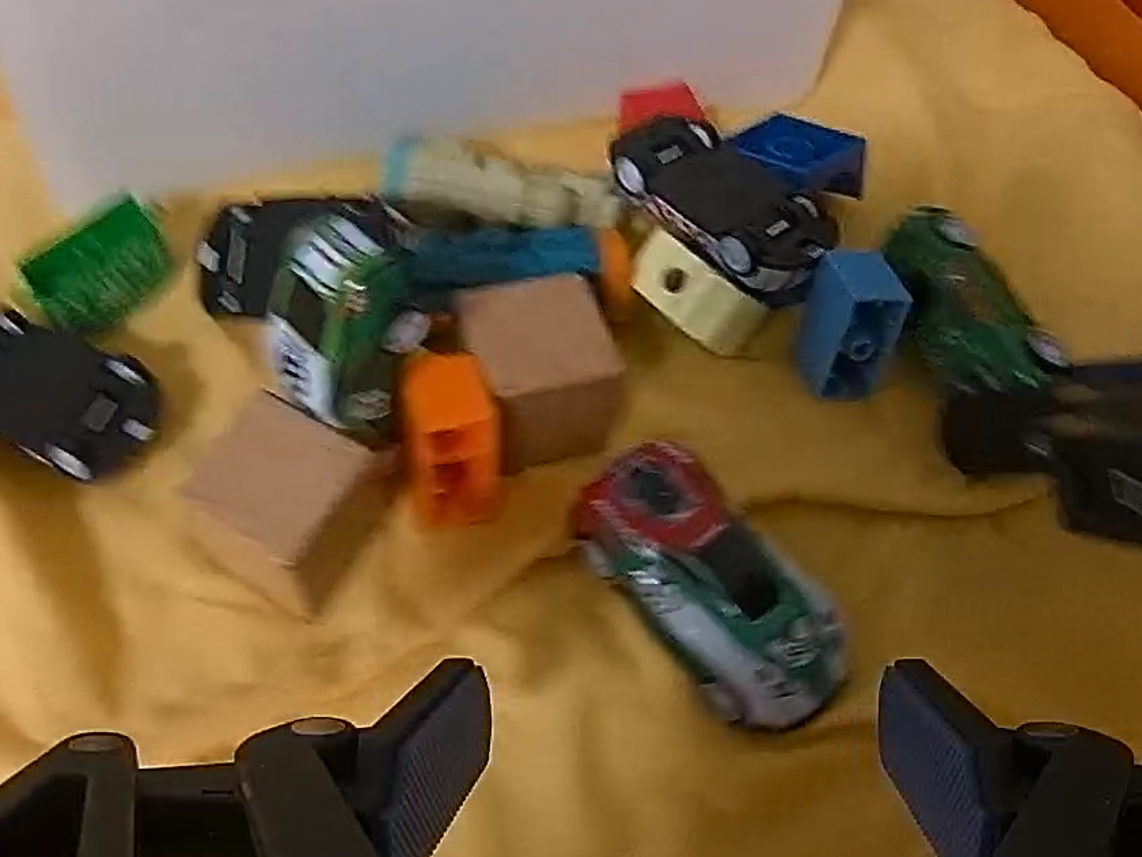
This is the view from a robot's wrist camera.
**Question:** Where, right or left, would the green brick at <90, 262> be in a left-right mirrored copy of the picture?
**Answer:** right

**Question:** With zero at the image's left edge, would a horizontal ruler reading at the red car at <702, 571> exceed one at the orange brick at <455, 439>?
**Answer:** yes

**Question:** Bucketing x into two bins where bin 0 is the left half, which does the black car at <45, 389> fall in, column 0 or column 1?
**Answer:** column 0

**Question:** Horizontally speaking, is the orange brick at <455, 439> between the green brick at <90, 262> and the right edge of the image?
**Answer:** yes

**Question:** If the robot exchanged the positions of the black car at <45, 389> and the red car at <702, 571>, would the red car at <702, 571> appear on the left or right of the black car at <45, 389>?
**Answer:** left

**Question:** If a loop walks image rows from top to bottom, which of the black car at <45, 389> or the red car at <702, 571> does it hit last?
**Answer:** the red car

